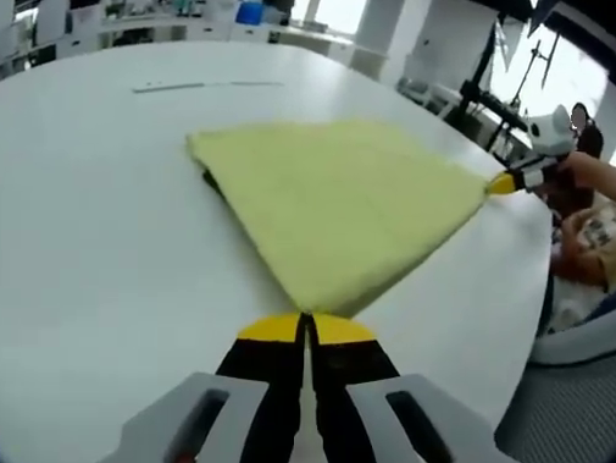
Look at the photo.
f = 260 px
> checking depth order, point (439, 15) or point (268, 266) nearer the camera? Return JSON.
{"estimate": "point (268, 266)"}
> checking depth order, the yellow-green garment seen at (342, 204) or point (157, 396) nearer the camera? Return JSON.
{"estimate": "point (157, 396)"}
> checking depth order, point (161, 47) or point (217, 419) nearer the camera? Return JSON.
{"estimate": "point (217, 419)"}
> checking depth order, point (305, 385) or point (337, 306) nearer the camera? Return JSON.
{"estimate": "point (305, 385)"}
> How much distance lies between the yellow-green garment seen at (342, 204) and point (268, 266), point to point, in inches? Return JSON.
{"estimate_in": 3.7}
